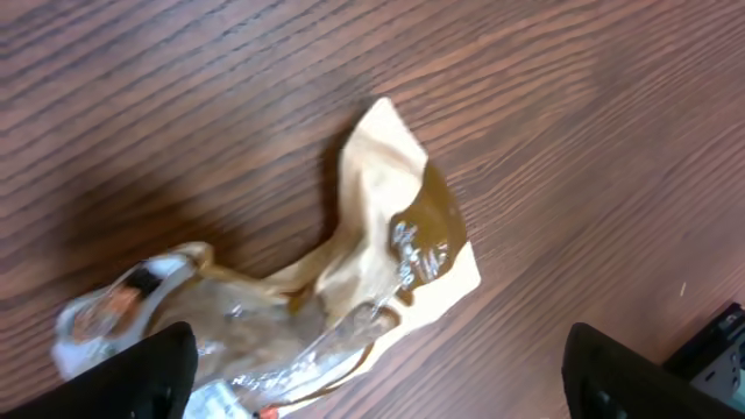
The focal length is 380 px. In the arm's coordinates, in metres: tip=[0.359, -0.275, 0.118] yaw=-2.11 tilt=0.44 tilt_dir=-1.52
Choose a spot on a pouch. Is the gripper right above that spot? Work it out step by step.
Pouch: pixel (350, 274)
Going straight down, the gripper lands at: (288, 224)
Offset right in the image ≈ 0.023 m
Offset up in the image ≈ -0.018 m
Image right, in the arm's axes = (cos(yaw), sin(yaw)) = (cos(-2.11), sin(-2.11)) = (-0.513, -0.858)
Image up, in the arm's axes = (-sin(yaw), cos(yaw)) = (0.858, -0.513)
Move = offset right · image right + offset up · image up = 0.023 · (-0.513, -0.858) + (-0.018) · (0.858, -0.513) = (-0.027, -0.010) m
Goal = tip + move = (0.359, -0.275) + (-0.027, -0.010) = (0.332, -0.285) m
Distance to move = √((-0.027)² + (-0.010)²) = 0.029 m
Lined up (within 0.02 m)? 0.029 ≥ 0.02, so no
